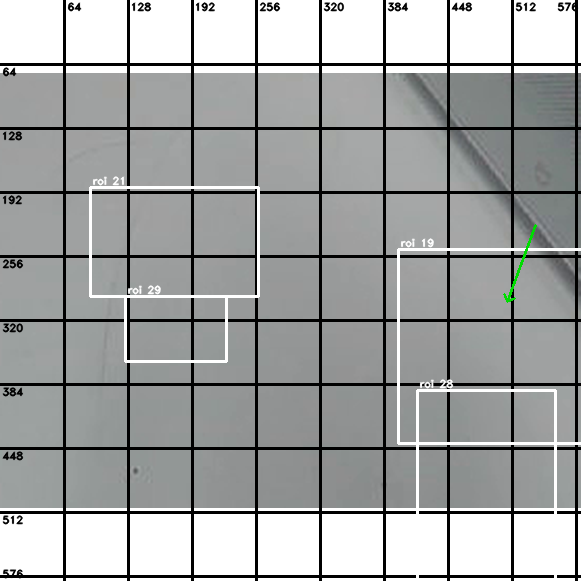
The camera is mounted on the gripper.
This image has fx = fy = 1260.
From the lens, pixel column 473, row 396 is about 15.7in away.
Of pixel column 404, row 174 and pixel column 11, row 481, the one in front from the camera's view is pixel column 11, row 481.
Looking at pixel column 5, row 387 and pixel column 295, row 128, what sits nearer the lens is pixel column 5, row 387.
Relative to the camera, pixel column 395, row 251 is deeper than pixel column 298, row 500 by 2.4in.
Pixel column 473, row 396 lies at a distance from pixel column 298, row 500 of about 2.7in.
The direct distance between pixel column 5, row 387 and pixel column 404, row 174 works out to 6.4in.
